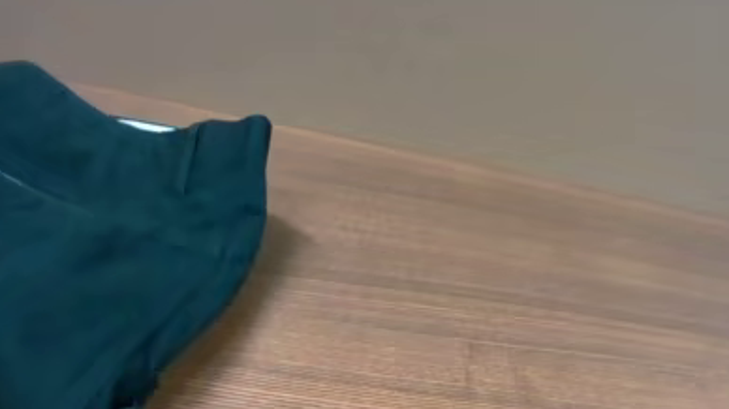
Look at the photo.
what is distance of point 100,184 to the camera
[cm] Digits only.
40.1
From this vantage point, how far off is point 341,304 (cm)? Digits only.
39.4
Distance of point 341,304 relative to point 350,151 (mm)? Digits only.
236
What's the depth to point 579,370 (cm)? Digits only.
37.6
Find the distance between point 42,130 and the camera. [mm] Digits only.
412
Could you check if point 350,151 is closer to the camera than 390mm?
no
